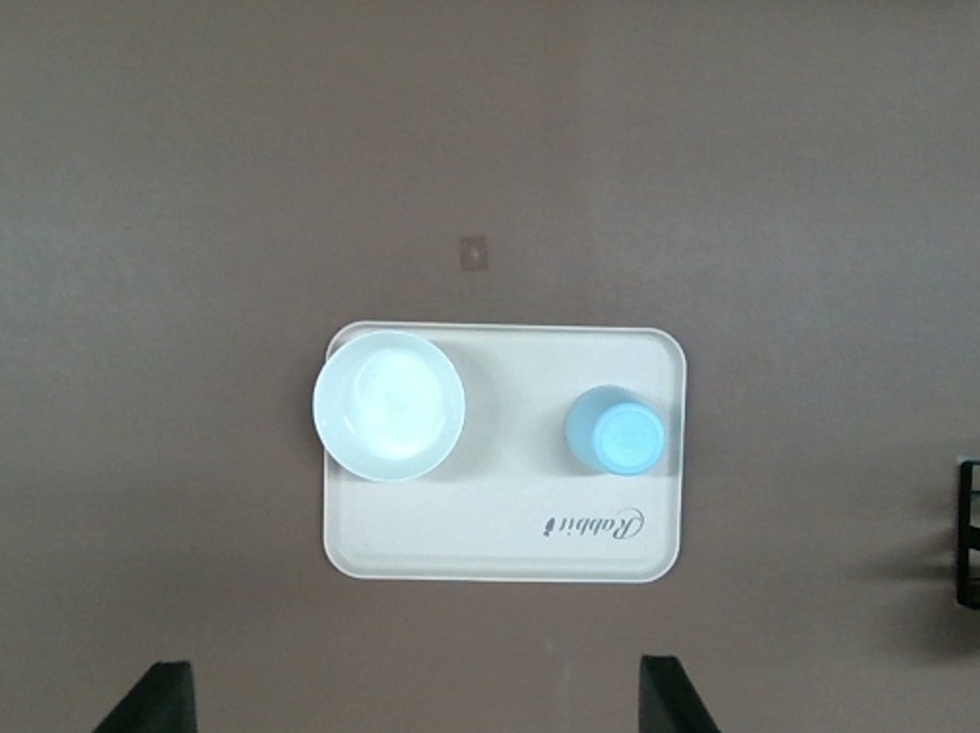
- need width of the light blue cup
Roughly is fine.
- 6 cm
- Which one is farther, camera-wise: the light blue cup or the tray?
- The tray
